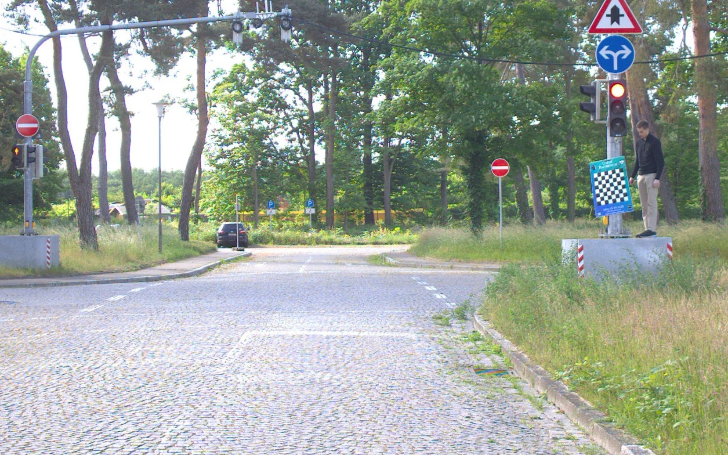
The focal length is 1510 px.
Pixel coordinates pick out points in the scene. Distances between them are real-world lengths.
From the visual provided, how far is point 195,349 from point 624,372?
6.54 m

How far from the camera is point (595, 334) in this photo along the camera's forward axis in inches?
574

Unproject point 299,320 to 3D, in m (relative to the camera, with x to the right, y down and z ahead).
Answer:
(-0.93, 1.35, 21.99)

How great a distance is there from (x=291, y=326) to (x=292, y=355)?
458 centimetres

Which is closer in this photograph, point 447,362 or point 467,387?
point 467,387

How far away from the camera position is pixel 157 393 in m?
13.0

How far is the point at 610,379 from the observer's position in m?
12.2

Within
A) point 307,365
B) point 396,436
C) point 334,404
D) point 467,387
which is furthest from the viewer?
point 307,365

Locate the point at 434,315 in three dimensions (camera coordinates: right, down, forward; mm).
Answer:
(1086, 1349, 23269)

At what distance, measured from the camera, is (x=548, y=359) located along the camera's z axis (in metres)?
15.6

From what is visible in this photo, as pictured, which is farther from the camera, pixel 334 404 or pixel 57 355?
pixel 57 355

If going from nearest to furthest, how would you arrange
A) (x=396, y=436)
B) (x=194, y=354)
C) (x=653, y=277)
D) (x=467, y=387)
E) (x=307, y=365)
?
(x=396, y=436)
(x=467, y=387)
(x=307, y=365)
(x=194, y=354)
(x=653, y=277)

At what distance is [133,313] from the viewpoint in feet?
80.3

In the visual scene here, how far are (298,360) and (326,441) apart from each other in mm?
5648

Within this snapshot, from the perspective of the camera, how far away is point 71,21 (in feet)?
133

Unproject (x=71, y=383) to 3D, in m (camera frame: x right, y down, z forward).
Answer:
(-2.75, 1.46, 14.09)

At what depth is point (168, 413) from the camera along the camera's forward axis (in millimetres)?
11576

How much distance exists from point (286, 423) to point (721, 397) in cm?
316

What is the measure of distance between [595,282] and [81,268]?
23.9m

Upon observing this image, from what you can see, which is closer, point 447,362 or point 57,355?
point 447,362

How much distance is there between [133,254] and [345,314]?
23.2m

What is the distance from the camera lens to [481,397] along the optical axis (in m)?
13.3

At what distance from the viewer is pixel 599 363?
13621 millimetres
